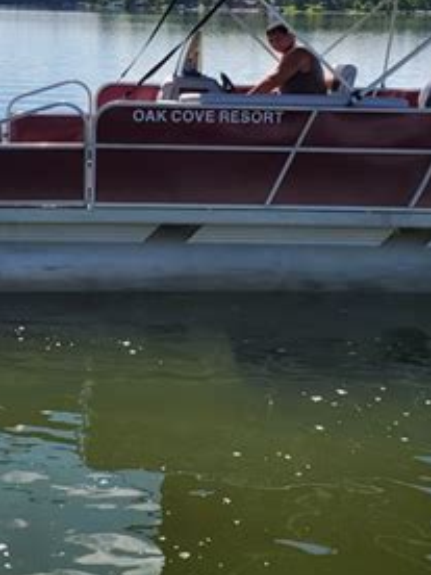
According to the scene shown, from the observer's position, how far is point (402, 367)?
761 centimetres

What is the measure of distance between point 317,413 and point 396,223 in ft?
7.88

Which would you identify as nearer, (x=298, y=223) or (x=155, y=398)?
(x=155, y=398)

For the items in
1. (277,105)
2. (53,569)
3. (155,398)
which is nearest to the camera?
(53,569)

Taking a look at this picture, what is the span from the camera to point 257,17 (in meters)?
10.0

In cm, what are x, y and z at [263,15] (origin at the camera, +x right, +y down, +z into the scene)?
(42, -239, 930)

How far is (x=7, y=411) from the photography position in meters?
6.73

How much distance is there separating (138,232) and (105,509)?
3412mm

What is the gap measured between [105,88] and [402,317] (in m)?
3.48

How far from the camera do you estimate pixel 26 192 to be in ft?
27.5

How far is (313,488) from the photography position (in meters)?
5.82

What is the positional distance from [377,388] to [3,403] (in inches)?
94.9

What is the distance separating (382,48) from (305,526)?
44.4 metres

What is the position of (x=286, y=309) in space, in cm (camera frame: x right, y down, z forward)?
(56, 17, 865)

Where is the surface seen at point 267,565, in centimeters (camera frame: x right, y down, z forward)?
(24, 124, 507)

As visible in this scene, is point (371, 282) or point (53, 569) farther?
point (371, 282)

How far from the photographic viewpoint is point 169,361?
7595mm

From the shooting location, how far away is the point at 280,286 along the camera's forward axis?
8.80 meters

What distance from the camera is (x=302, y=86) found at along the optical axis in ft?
28.6

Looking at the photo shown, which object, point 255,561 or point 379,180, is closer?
point 255,561

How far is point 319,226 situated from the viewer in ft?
28.4

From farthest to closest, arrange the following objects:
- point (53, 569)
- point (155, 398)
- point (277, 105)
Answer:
point (277, 105)
point (155, 398)
point (53, 569)

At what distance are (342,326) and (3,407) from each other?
281 cm
